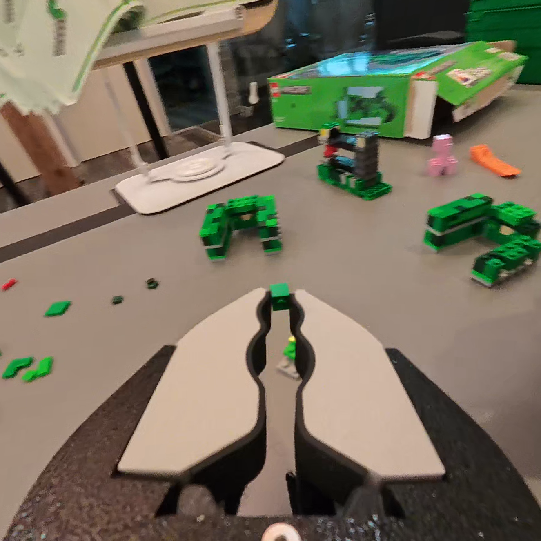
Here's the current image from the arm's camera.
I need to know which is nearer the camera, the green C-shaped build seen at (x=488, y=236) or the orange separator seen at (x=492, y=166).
Going with the green C-shaped build.
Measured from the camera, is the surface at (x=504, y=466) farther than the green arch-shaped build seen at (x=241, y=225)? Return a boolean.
false
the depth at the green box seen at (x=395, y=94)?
Somewhere near 47.4 cm.
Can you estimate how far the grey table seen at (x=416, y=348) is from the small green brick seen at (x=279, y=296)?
I get 11.7 cm.
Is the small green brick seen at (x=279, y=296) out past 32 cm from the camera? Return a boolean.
false
